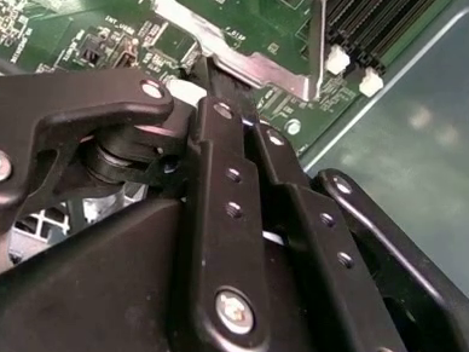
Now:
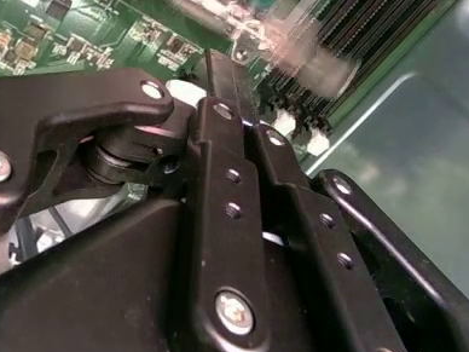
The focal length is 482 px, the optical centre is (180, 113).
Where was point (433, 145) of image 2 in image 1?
out of view
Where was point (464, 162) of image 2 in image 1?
out of view
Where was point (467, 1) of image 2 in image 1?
out of view
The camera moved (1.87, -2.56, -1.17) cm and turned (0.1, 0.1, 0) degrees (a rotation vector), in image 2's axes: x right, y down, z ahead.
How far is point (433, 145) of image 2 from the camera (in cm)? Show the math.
Same point in image 1: out of view, so can't triangulate
Depth by eye ≈ 18.2 cm
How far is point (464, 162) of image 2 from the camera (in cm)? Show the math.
Same point in image 1: out of view, so can't triangulate
Depth by eye ≈ 16.8 cm
